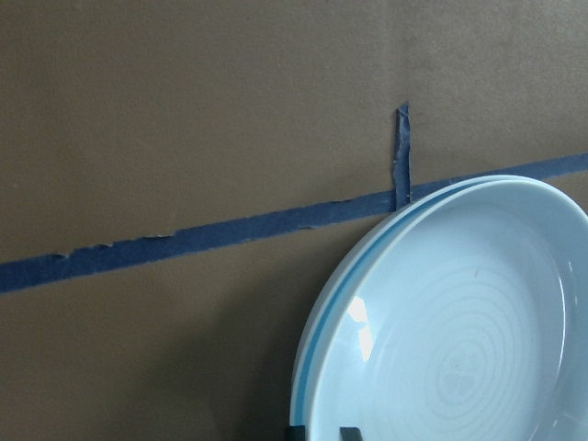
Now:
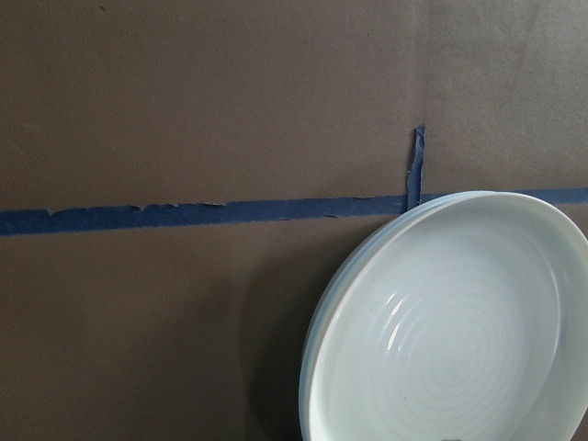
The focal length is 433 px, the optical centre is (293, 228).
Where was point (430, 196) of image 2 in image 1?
[421, 187]
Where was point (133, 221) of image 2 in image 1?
[59, 273]
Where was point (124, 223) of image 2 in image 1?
[47, 277]
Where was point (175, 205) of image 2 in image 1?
[110, 244]
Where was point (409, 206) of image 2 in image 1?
[398, 202]
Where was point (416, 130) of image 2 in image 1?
[399, 110]
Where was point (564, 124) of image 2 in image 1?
[570, 80]
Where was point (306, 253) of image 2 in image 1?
[281, 275]
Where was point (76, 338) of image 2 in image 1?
[11, 421]
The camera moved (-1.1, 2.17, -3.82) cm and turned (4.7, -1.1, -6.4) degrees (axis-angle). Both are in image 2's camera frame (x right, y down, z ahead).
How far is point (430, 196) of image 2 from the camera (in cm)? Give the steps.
Same point in image 1: (421, 187)
Lens distortion: small
Corrected for the turn = (421, 187) rotated by (-4.7, 1.1, 6.4) degrees = (431, 237)
Parallax in y = 237 - 196 = 41 px
Pixels from centre = 237 - 228 = 9 px
Depth = (focal length * move down - pixels from centre * move ahead) / parallax = (433 * 2.17 - 9 * (-3.82)) / 41 = (939.61 - (-34.38)) / 41 = 973.99 / 41 = 23.8 cm
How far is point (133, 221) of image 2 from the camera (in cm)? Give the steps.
Same point in image 1: (59, 273)
Lens distortion: small
Corrected for the turn = (59, 273) rotated by (-4.7, 1.1, 6.4) degrees = (62, 283)
Parallax in x = 62 - 133 = -71 px
Pixels from centre = 62 - 293 = -231 px
Depth = (focal length * move right - pixels from centre * move ahead) / parallax = (433 * (-1.1) - (-231) * (-3.82)) / (-71) = (-476.3 - 882.42) / (-71) = -1358.72 / (-71) = 19.1 cm
